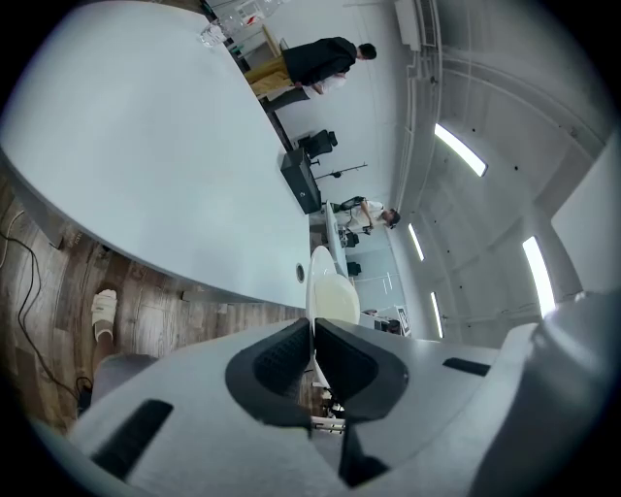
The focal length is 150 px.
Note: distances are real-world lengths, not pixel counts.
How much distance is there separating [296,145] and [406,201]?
10.791 feet

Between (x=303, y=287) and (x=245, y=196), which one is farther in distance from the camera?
(x=303, y=287)

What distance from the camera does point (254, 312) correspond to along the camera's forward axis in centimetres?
122.4

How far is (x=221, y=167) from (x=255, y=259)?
0.184 meters

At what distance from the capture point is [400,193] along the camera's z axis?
3561 millimetres

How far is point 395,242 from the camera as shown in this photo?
4385 mm

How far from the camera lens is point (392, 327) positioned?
219mm

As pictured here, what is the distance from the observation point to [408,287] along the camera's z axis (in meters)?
3.783

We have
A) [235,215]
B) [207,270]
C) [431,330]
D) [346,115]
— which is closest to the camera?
[207,270]

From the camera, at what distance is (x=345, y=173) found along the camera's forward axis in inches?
129.70

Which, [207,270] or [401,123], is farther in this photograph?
[401,123]

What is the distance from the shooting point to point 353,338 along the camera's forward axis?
0.072 m

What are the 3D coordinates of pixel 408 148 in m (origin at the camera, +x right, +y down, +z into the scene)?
(2.067, -2.113, 2.393)

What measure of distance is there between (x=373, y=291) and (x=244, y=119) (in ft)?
15.473

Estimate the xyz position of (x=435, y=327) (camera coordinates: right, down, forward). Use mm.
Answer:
(3468, 2224, 3062)

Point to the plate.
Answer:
(323, 288)

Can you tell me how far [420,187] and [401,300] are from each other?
3.135m

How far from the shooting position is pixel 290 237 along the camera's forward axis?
44.7 cm
